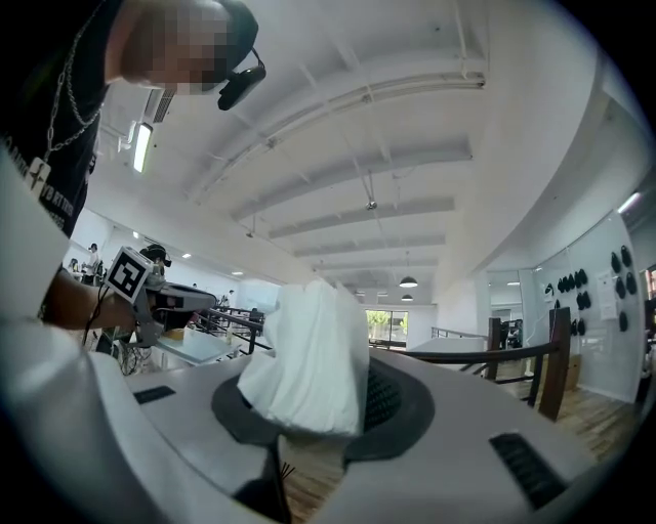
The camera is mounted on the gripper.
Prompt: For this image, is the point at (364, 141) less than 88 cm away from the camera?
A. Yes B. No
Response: B

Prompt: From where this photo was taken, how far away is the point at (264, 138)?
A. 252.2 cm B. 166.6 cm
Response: B

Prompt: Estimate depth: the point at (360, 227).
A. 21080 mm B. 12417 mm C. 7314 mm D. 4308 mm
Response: D

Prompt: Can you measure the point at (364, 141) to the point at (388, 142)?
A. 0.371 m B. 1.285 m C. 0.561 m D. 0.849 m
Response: A

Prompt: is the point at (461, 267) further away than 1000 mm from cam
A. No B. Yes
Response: B

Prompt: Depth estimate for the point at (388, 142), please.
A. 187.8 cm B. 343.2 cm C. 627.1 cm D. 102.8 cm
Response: A

